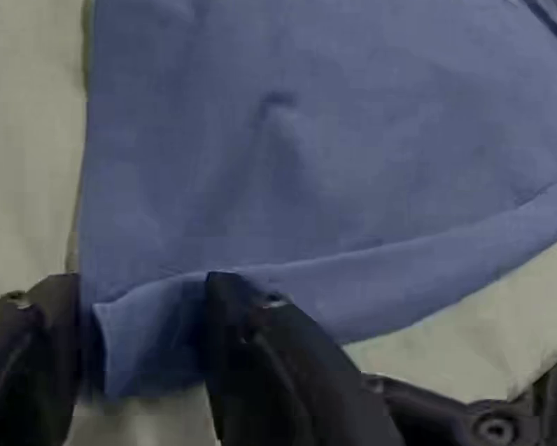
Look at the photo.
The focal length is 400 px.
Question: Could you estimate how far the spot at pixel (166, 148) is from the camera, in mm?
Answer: approx. 143 millimeters

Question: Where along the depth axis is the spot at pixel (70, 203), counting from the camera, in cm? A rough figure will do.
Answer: approx. 12 centimeters

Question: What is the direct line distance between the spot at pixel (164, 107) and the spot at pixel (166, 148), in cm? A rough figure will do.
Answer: approx. 2 centimeters

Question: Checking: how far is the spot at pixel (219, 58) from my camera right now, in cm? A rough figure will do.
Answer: approx. 17 centimeters

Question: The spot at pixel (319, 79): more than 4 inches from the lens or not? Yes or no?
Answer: yes

